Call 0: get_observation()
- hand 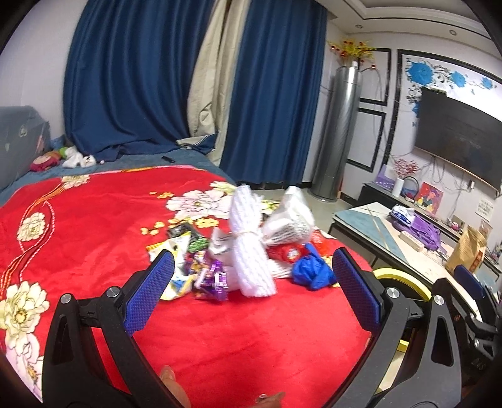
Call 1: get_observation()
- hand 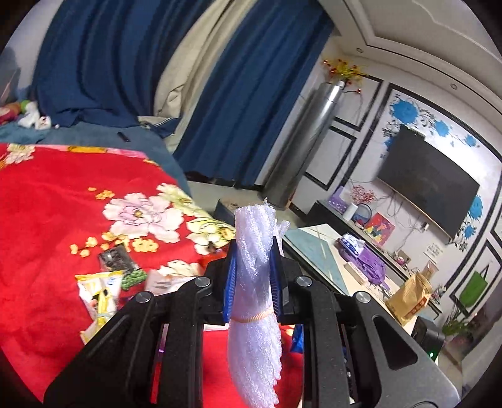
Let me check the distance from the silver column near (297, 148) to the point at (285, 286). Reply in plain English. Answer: distance from the silver column near (297, 148) to the point at (285, 286) is roughly 240.6 cm
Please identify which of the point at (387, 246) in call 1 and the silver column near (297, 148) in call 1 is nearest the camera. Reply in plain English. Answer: Looking at the point at (387, 246) in call 1 and the silver column near (297, 148) in call 1, what sits nearer the lens is the point at (387, 246) in call 1.
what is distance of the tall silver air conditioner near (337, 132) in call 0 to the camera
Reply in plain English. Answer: The camera is separated from the tall silver air conditioner near (337, 132) in call 0 by 213.8 cm.
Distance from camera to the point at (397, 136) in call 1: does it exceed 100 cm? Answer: Yes
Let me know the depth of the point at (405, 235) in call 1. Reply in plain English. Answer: From the look of it, the point at (405, 235) in call 1 is 165.0 cm from the camera.
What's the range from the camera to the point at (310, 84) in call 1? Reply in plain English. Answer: Measured from the camera, the point at (310, 84) in call 1 is 218.8 cm away.
